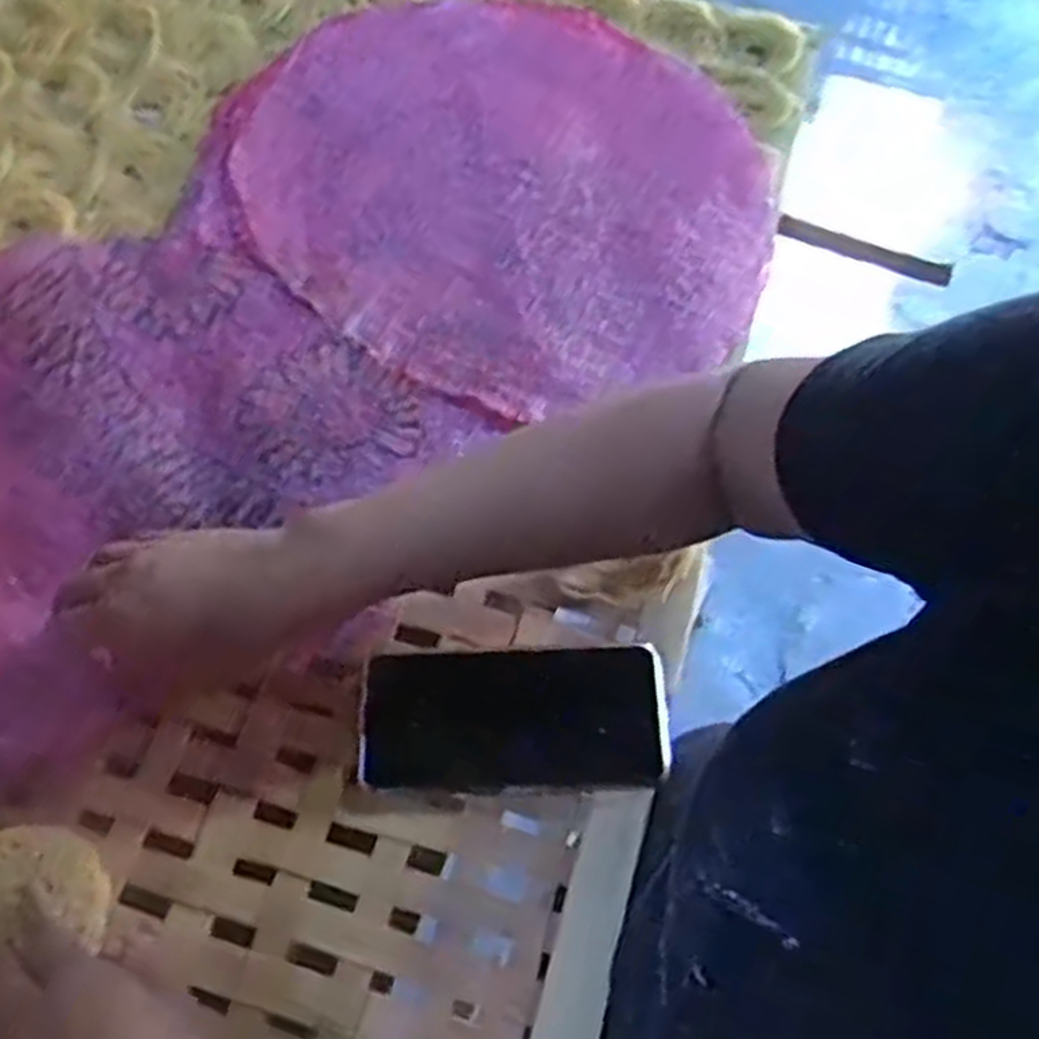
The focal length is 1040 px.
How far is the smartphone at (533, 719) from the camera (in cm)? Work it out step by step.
Opposite edges: (359, 727), (668, 717)
Physical size across the line of sight ≈ 15.6 cm
Apparent size = √((668 − 359)² + (727 − 717)²) = 309 px
Depth = focal length × physical size / apparent size = 1040 × 15.6 / 309 = 52.5 cm
